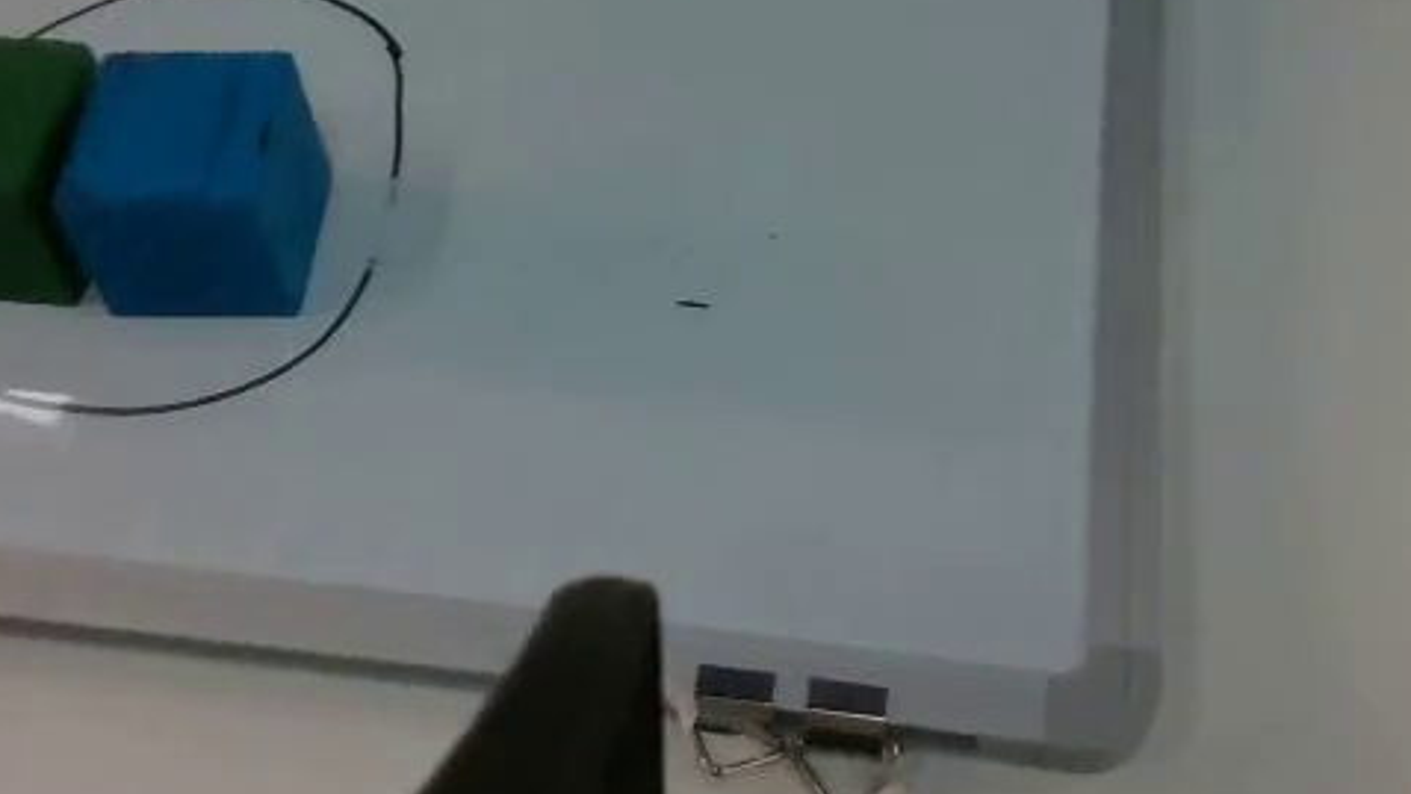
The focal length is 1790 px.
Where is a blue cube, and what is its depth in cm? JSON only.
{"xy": [193, 184], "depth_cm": 44.2}
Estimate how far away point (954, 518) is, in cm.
43.5
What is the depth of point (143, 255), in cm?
45.5
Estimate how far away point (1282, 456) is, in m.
0.45
